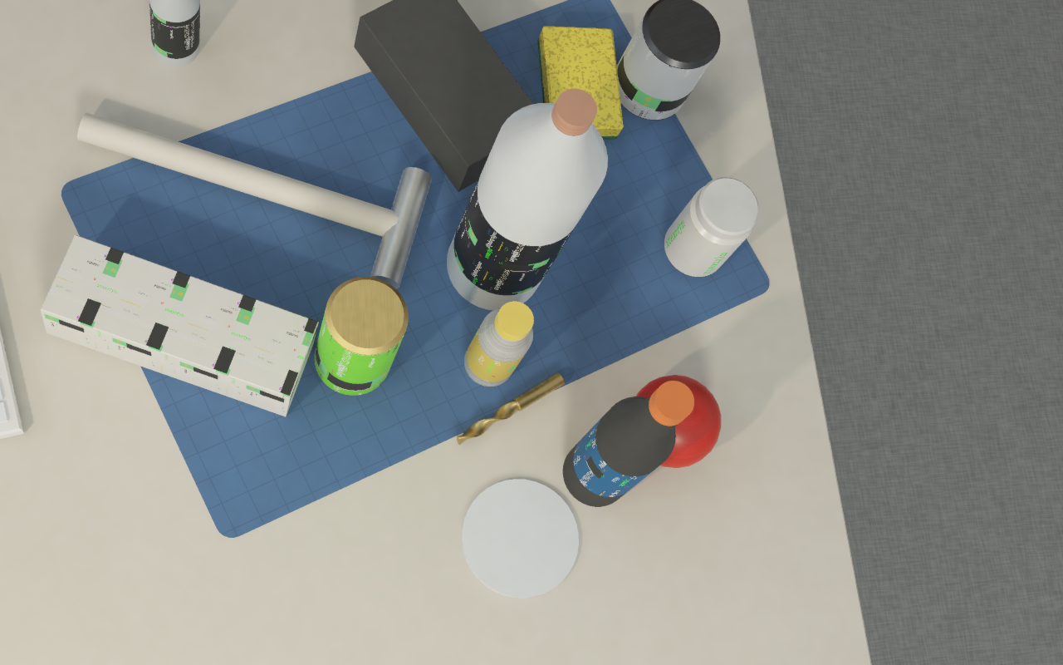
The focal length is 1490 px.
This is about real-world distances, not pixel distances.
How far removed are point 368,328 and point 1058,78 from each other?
1.64 metres

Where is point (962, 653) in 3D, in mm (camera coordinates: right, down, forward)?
(598, 445, 2064)

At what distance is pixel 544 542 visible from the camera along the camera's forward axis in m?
1.27

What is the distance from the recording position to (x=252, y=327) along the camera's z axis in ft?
4.00

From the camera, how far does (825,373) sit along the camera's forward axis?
2159mm

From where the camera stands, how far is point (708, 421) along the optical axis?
127.0 cm

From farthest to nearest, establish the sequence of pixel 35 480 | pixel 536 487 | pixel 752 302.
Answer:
pixel 752 302 → pixel 536 487 → pixel 35 480

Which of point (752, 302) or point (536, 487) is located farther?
point (752, 302)

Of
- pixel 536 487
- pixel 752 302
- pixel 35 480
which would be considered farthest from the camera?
pixel 752 302

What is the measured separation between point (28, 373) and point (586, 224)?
0.51 m

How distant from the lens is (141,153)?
50.83 inches

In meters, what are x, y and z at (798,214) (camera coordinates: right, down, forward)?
(0.401, -0.177, 2.235)

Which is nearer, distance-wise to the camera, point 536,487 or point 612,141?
point 536,487

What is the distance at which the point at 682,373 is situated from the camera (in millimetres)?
1356

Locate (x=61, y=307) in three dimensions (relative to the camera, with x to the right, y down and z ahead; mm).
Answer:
(-377, -20, 1192)

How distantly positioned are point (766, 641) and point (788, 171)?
3.633 feet

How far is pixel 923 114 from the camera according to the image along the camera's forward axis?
2.34 meters

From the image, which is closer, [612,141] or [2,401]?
[2,401]

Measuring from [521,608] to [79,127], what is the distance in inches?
22.05

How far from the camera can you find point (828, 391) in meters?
2.15

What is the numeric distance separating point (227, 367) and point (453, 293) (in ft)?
0.74

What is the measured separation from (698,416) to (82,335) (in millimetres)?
516

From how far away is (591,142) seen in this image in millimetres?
1098
